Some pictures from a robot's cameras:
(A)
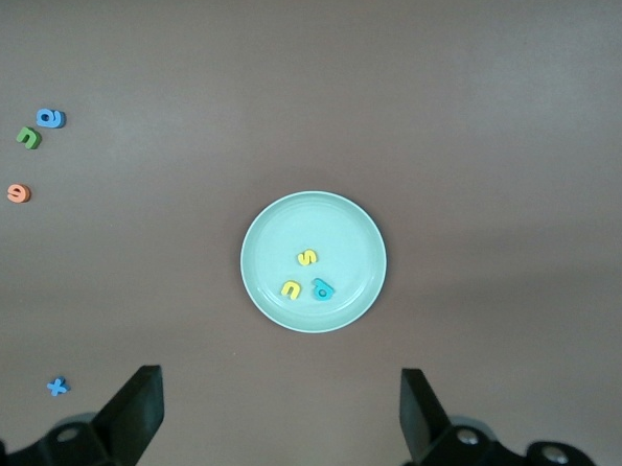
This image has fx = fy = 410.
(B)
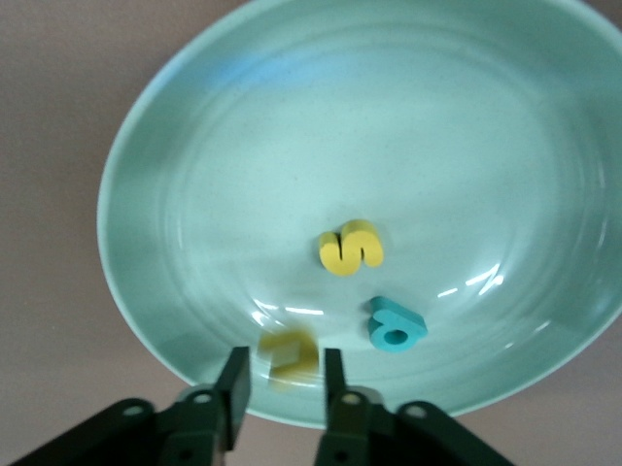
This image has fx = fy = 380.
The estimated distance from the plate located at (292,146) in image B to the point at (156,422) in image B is 3.8 in.
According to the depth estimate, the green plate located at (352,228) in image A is 22.0 in from the camera.
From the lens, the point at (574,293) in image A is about 22.4 in away.
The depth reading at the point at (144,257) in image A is 23.0 in.
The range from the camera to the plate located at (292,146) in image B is 5.0 in.
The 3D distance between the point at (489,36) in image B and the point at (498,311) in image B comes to 4.6 in.
